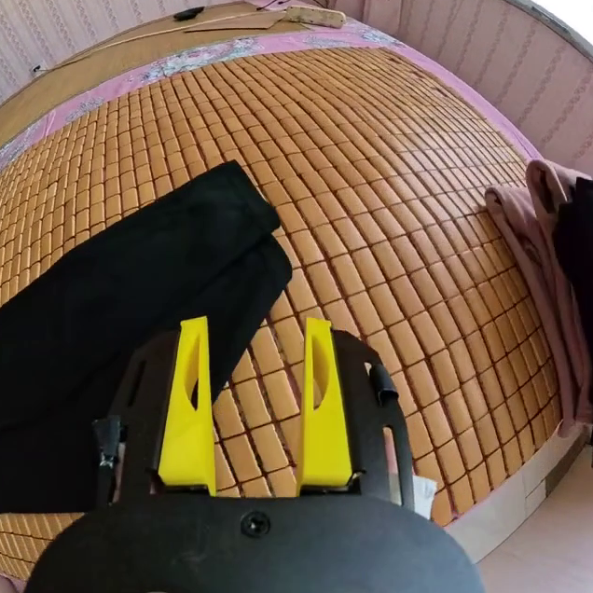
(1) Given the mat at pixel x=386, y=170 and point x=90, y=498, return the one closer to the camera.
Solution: Looks like point x=90, y=498.
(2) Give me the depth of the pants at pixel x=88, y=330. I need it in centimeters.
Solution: I'd estimate 18.8 centimeters.
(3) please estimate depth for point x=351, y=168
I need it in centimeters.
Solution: I'd estimate 28.5 centimeters.
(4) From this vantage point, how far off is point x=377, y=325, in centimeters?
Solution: Looks like 21.7 centimeters.
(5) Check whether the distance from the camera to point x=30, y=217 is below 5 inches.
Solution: nope
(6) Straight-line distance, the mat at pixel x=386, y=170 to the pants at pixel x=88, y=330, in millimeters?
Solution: About 362 millimeters.
